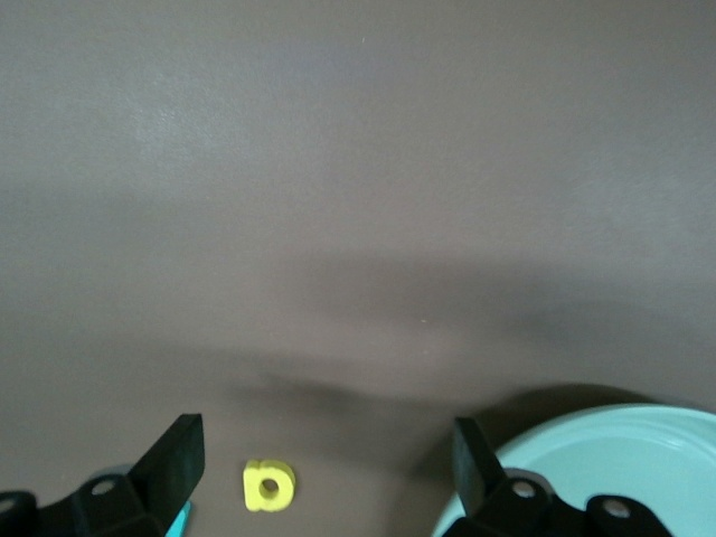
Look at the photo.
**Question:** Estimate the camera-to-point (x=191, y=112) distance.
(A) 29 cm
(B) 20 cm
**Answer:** B

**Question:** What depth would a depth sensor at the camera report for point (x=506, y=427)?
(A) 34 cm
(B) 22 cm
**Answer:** B

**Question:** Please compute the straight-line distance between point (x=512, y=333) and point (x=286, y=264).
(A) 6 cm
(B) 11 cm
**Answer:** B

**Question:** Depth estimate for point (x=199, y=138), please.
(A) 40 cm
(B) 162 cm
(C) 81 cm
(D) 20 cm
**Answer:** D

